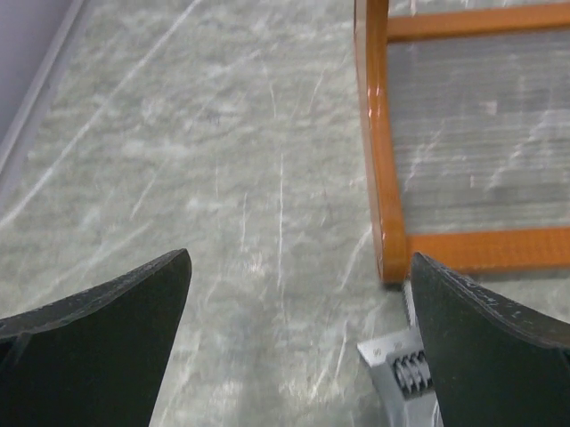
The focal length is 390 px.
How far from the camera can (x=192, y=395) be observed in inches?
7.71

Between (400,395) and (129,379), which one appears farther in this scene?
(400,395)

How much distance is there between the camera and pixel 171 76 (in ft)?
0.997

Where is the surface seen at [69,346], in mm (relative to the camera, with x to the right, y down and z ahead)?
(-43, 27, 80)

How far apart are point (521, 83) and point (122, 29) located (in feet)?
1.050

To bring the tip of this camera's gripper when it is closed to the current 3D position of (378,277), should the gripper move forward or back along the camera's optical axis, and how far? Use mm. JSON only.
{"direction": "forward", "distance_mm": 57}

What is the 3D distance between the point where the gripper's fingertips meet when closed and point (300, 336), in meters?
0.069

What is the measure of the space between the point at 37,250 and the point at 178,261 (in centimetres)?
16.0

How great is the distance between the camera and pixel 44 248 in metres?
0.250

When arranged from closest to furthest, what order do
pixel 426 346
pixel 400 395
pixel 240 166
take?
pixel 426 346 → pixel 400 395 → pixel 240 166

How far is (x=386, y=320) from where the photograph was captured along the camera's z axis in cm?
19.6

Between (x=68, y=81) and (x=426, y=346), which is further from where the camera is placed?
(x=68, y=81)

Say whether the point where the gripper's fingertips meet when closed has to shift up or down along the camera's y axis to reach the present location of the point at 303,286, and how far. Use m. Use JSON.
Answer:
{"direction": "down", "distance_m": 0.022}

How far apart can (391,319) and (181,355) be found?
0.112m

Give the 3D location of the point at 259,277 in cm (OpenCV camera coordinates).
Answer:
(-1.4, 3.6, 21.9)

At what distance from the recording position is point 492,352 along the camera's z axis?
78mm

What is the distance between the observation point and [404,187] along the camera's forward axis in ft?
0.749

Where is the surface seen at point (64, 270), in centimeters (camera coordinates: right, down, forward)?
(-13.2, 3.5, 24.1)

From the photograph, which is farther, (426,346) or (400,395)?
(400,395)

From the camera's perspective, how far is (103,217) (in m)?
0.253

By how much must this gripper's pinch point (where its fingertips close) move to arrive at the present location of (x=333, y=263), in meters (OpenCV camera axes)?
(0.022, 0.010, 0.065)

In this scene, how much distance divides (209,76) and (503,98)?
0.693 feet

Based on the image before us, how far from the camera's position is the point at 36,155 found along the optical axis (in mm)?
287

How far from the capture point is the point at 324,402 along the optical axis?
0.184 meters

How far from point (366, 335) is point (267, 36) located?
0.790 feet

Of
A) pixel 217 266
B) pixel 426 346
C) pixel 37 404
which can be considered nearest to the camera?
pixel 37 404

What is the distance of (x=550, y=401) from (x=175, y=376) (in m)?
0.182
